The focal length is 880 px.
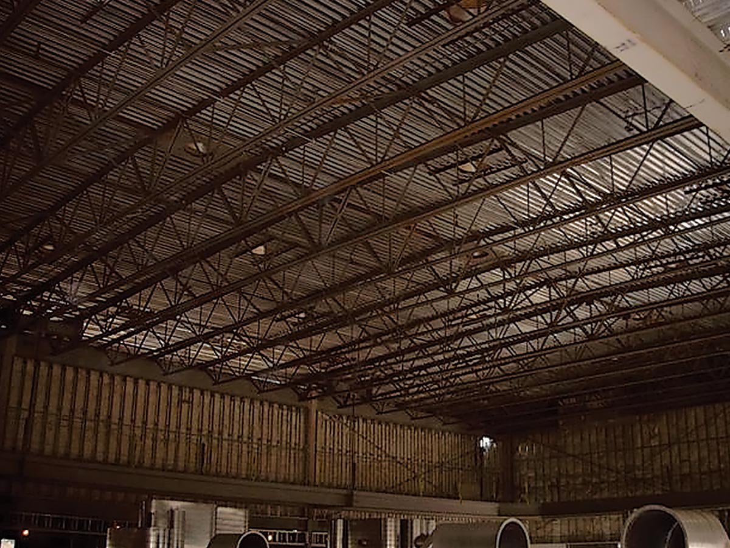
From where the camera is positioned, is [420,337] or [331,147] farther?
[420,337]

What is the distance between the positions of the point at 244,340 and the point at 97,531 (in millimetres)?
9745

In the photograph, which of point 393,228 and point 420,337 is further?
point 420,337

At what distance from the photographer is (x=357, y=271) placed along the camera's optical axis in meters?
30.8

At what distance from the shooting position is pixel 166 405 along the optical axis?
3928 centimetres

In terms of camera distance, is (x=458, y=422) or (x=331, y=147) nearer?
(x=331, y=147)

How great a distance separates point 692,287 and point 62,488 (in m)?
25.5

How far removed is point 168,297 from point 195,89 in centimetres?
1224

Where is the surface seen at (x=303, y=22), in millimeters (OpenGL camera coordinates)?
(-1209, 4963, -17438)

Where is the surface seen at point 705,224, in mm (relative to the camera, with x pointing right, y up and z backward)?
(9392, 1368, -24328)

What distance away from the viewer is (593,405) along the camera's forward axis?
4812 centimetres

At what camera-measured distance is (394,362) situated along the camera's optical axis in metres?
39.2

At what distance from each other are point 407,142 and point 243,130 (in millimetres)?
4009

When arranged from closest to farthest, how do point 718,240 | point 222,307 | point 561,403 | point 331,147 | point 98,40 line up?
1. point 98,40
2. point 331,147
3. point 718,240
4. point 222,307
5. point 561,403

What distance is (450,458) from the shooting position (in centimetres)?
5062

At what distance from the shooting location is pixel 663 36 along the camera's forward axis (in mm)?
7426

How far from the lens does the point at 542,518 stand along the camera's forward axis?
157ft

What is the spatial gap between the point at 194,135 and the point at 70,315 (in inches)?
657

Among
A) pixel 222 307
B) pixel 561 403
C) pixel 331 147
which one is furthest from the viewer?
pixel 561 403

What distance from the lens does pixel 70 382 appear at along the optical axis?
3647 centimetres

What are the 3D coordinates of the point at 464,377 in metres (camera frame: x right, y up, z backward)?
(5.03, -5.24, -44.56)

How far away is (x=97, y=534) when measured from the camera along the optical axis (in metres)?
35.8

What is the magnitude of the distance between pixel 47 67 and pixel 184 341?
17.4 m
